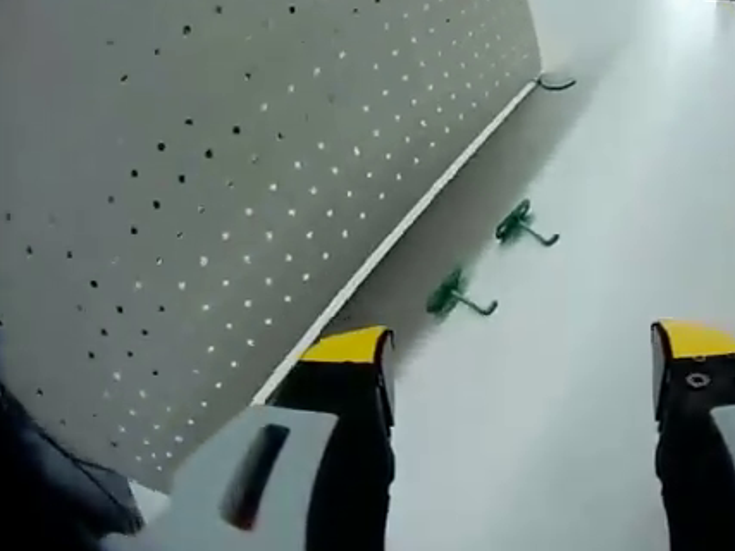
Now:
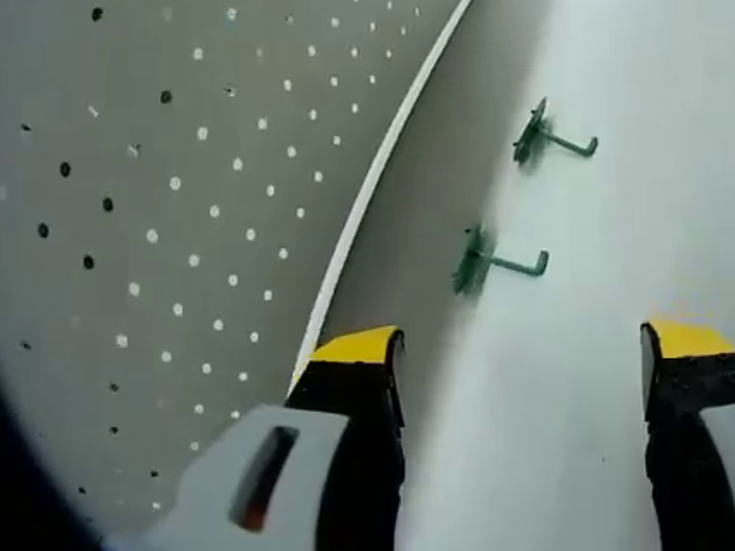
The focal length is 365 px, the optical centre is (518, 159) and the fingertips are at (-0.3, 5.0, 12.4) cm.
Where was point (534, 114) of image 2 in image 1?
[517, 209]
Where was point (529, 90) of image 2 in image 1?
[525, 193]
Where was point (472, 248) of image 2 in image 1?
[450, 286]
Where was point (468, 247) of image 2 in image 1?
[445, 284]
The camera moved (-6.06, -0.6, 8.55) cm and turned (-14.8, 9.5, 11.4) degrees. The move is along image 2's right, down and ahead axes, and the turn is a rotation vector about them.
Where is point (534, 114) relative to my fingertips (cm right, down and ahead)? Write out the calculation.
In image 1: (517, 209)
Lens distortion: small
Without the rotation = (517, 209) rotated by (14.8, -9.5, -11.4) degrees = (457, 120)
Parallax in x = 457 - 534 = -77 px
Pixels from centre = 457 - 518 = -61 px
Depth = (focal length * move right - pixels from centre * move ahead) / parallax = (365 * (-6.06) - (-61) * 8.55) / (-77) = (-2211.9 - (-521.55)) / (-77) = -1690.35 / (-77) = 22.0 cm
Right of the camera = (x - centre x) * depth / focal length = (534 - 518) * 22.0 / 365 = 1.0 cm
Down from the camera = (y - centre y) * depth / focal length = (114 - 159) * 22.0 / 365 = -2.7 cm
From the fingertips = (right, down, depth) - fingertips = (1.0, -2.7, 22.0) - (-0.3, 5.0, 12.4) = (1.3, -7.7, 9.6) cm
Is that point where the fingertips would close? no
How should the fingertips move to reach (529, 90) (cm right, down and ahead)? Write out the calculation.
In image 1: (525, 193)
Lens distortion: small
Without the rotation = (525, 193) rotated by (14.8, -9.5, -11.4) degrees = (461, 102)
Parallax in x = 461 - 529 = -68 px
Pixels from centre = 461 - 518 = -57 px
Depth = (focal length * move right - pixels from centre * move ahead) / parallax = (365 * (-6.06) - (-57) * 8.55) / (-68) = (-2211.9 - (-487.35)) / (-68) = -1724.55 / (-68) = 25.4 cm
Right of the camera = (x - centre x) * depth / focal length = (529 - 518) * 25.4 / 365 = 0.8 cm
Down from the camera = (y - centre y) * depth / focal length = (90 - 159) * 25.4 / 365 = -4.8 cm
From the fingertips = (right, down, depth) - fingertips = (0.8, -4.8, 25.4) - (-0.3, 5.0, 12.4) = (1.1, -9.8, 13.0) cm
Is that point where the fingertips would close? no
